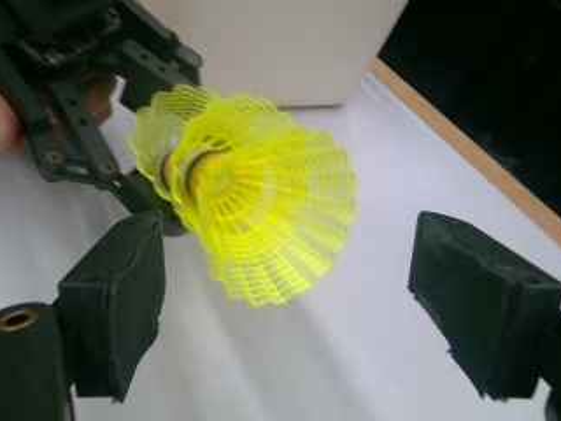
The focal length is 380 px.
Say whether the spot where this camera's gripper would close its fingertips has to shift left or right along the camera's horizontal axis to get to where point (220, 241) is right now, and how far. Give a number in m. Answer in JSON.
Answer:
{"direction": "left", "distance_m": 0.027}

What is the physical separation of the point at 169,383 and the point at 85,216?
11.9 cm

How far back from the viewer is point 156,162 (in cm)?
17.7

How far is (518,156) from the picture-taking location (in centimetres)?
152.1

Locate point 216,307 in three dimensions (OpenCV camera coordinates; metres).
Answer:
(-0.039, 0.059, 0.230)

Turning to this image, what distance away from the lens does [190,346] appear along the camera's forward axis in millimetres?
209

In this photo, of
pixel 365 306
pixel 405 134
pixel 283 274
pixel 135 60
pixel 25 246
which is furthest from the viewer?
pixel 405 134

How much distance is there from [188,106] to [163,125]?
15 mm

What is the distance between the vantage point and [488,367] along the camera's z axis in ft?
0.25

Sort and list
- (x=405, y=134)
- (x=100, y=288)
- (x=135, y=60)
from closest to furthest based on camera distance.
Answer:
(x=100, y=288) < (x=135, y=60) < (x=405, y=134)

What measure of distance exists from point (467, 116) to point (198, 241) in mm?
1448

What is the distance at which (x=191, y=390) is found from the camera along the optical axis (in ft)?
0.64

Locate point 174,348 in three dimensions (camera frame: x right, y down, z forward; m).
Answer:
(-0.058, 0.076, 0.206)

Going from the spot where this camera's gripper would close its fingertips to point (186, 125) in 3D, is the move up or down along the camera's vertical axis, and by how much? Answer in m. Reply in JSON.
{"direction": "up", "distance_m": 0.045}

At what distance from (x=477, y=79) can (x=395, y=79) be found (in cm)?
96.2

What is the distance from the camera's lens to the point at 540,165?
4.902ft

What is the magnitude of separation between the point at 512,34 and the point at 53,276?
1487 mm

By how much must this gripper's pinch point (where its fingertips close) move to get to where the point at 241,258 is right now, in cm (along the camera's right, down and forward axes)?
(-1.8, 1.4, 4.8)

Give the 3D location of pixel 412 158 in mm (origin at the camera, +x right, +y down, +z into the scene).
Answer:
(141, -56, 420)

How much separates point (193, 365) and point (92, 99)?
0.520ft

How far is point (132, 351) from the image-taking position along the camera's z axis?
72 millimetres

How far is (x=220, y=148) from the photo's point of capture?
174 mm

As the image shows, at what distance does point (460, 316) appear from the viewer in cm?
8.4

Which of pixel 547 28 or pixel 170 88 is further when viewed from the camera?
pixel 547 28

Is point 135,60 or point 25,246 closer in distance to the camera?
point 135,60

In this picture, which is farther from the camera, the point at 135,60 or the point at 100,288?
the point at 135,60

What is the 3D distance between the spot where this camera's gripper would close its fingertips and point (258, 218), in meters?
0.06
